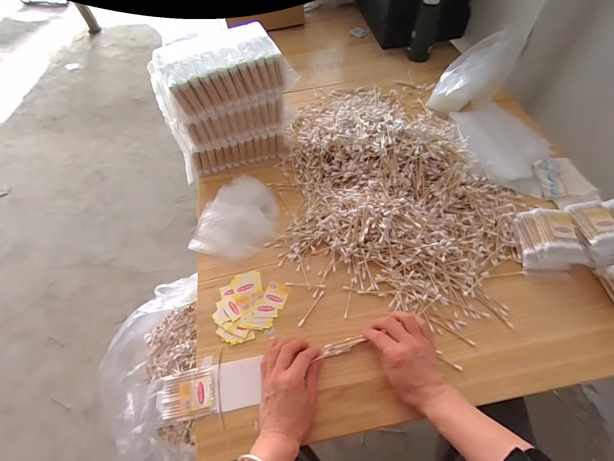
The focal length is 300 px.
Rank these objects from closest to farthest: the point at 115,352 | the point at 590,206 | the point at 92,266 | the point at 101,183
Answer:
the point at 590,206 < the point at 115,352 < the point at 92,266 < the point at 101,183

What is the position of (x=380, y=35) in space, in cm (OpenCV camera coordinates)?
(20.6, -54.2, 84.9)

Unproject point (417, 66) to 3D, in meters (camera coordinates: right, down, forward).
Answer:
(0.294, -0.436, 0.812)

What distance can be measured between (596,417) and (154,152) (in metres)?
1.565

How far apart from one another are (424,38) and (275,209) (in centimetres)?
60.9

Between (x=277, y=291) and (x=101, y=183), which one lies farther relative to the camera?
(x=101, y=183)

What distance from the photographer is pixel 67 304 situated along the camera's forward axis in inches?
43.19

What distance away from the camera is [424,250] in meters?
0.479

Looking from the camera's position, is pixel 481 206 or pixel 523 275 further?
pixel 481 206

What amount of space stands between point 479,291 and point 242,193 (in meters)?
0.440

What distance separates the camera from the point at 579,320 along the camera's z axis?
425mm

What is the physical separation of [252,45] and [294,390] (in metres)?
0.531

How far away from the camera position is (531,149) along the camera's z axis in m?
0.558

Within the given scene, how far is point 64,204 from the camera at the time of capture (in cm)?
138.1

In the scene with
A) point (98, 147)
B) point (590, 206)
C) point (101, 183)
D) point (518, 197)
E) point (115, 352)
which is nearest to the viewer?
point (590, 206)

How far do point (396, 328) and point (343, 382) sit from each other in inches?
4.23

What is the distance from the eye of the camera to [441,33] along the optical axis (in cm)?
84.9

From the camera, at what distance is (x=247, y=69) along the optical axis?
1.651ft

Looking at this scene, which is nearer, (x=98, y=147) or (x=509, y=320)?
(x=509, y=320)

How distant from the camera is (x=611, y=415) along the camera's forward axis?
640 mm

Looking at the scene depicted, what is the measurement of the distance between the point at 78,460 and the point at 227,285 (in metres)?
0.819

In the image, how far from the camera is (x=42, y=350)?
1017 millimetres

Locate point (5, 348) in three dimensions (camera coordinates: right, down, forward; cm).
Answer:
(-101.2, 39.7, 102.3)
